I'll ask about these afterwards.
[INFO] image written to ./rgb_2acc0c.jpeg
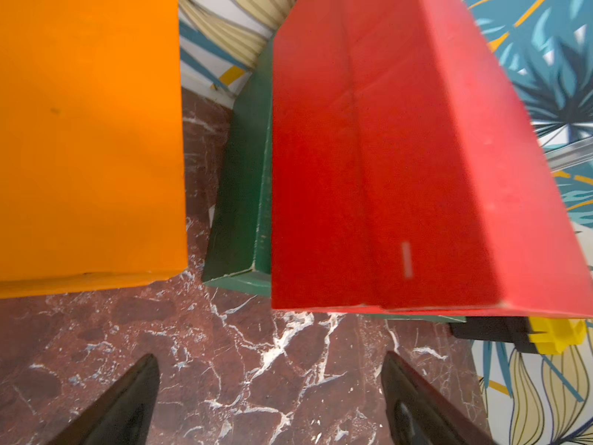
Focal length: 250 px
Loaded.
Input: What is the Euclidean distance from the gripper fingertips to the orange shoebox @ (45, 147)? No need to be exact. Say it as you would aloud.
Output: Fifteen centimetres.
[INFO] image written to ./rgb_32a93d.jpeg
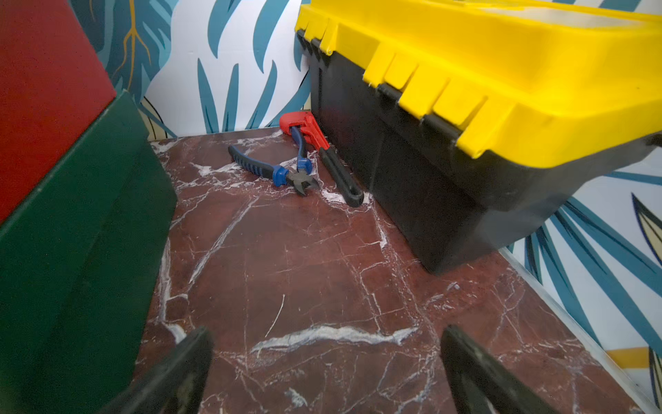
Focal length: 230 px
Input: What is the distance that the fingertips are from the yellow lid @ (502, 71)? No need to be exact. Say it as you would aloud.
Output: Fifteen centimetres.
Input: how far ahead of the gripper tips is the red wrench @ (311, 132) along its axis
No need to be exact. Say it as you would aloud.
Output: Thirty-one centimetres.
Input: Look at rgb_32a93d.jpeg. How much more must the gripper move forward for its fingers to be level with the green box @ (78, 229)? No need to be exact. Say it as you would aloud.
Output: Five centimetres.
